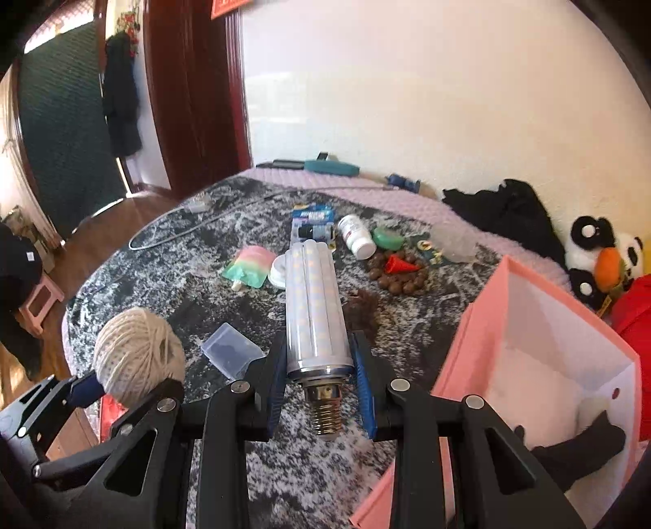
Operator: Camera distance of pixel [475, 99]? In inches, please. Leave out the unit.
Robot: 16.9
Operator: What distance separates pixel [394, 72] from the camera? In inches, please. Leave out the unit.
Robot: 19.5
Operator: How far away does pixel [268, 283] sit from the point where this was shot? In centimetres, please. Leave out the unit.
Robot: 39.1
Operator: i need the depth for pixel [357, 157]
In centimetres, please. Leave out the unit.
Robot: 74.3
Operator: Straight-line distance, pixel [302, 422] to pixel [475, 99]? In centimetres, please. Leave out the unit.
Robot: 76.7
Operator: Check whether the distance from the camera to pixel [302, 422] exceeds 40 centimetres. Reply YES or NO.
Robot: NO.
